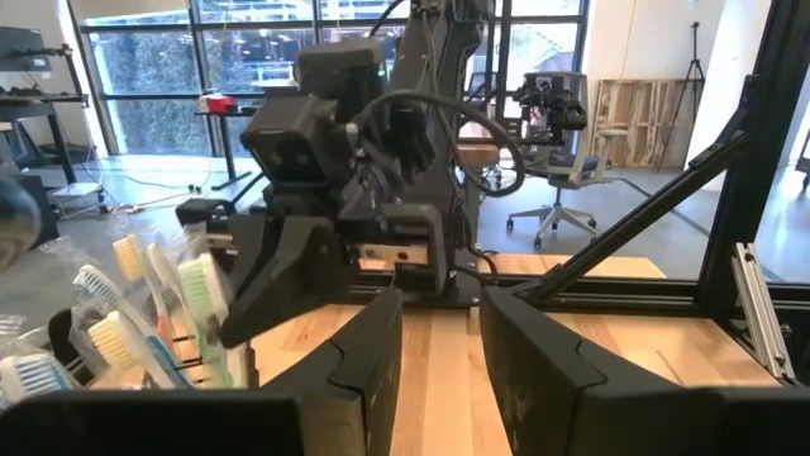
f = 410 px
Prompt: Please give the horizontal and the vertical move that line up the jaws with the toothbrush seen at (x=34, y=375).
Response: 0.164 m to the left, 0.057 m down

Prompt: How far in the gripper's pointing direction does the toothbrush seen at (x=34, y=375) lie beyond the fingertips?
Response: 0.040 m

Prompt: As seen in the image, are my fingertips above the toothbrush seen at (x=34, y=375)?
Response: yes

